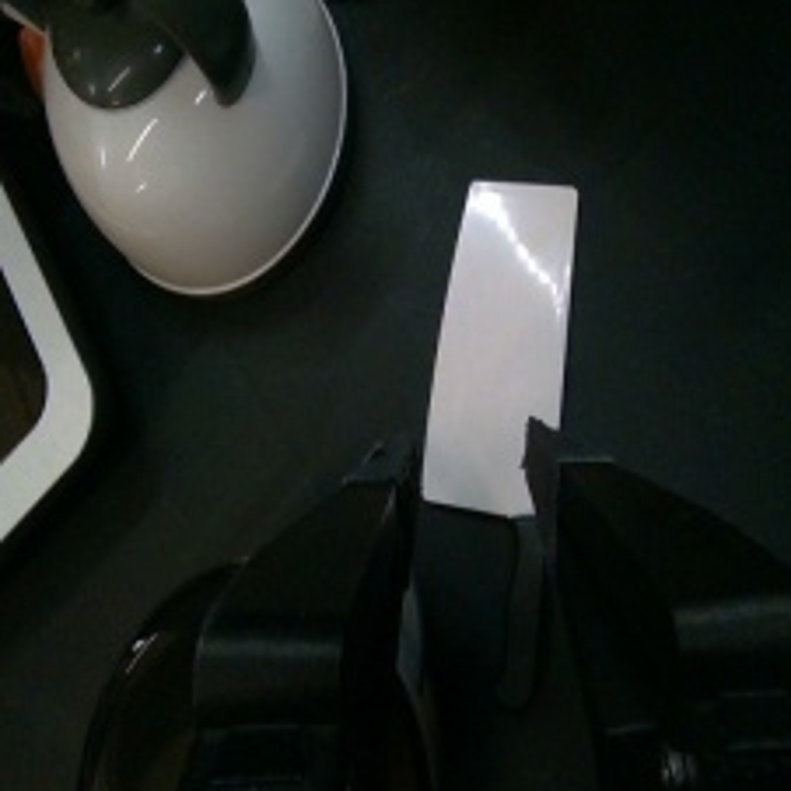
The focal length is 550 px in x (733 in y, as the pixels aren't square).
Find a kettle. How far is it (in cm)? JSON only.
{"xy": [194, 92], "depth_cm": 18.2}
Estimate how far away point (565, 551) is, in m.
0.12
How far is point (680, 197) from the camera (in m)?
0.22
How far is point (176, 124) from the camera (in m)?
0.18
